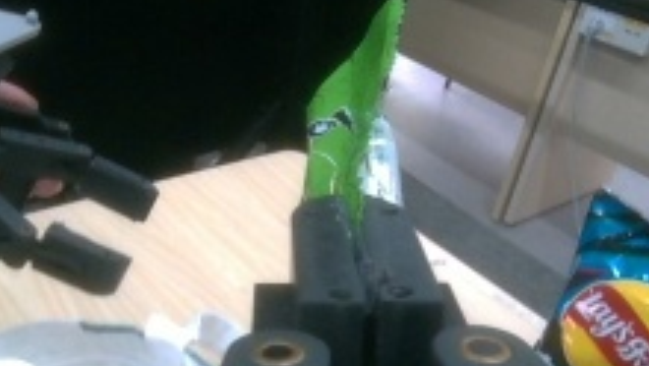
Compare the depth of the spot at pixel column 249, row 51 and the spot at pixel column 485, row 134. Which is farther? Answer in a sentence. I think the spot at pixel column 485, row 134.
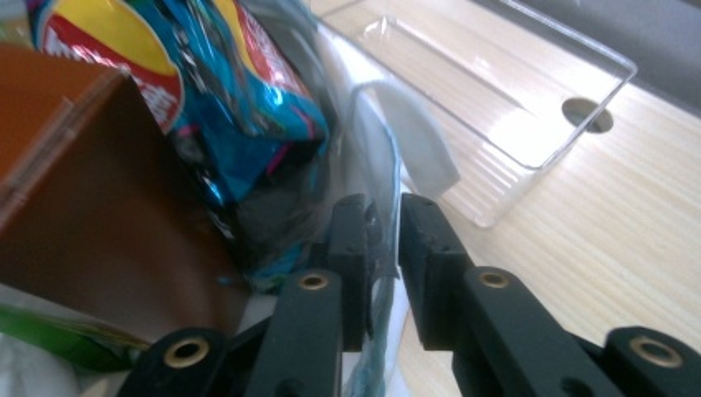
Compare the depth of the spot at pixel column 476, row 320 and the spot at pixel column 652, row 50. Which is farther? Answer in a sentence. I think the spot at pixel column 652, row 50.
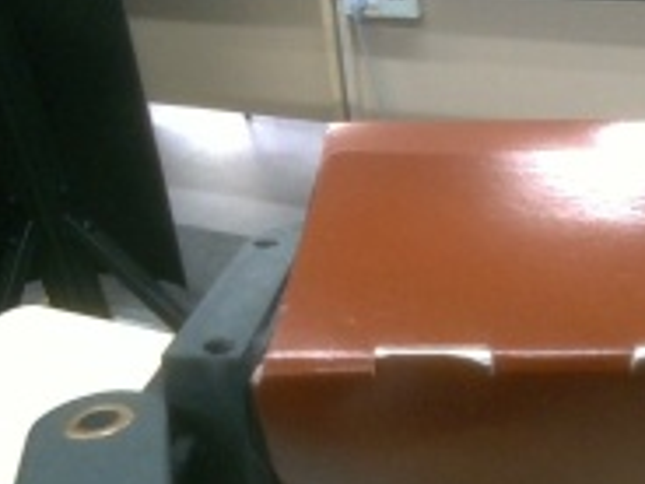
Compare the depth of the spot at pixel column 545, row 331 and the spot at pixel column 85, row 40. Which is farther? Answer in a sentence. I think the spot at pixel column 85, row 40.
